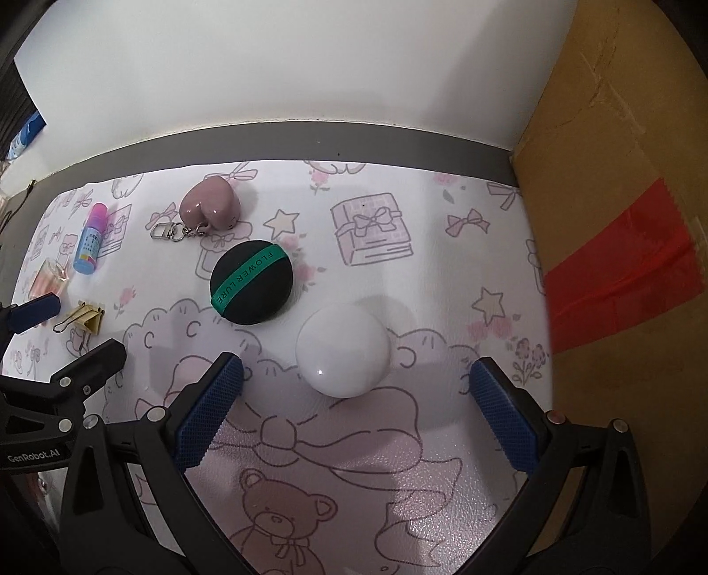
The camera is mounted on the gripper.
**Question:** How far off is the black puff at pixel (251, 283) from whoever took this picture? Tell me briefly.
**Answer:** 4.7 inches from the camera.

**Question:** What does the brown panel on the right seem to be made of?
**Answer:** It seems to be made of cardboard.

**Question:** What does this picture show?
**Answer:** A black gripper with blue pads reaches over a white mat with pink bear and bow drawings, on which sit a white rounded object, a black round puff with a green band, a pink heart keychain and a few other small items.

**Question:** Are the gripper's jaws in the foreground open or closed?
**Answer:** The jaws are open.

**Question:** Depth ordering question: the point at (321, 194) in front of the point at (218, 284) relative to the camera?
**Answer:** no

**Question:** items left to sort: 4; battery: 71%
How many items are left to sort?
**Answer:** 4 items

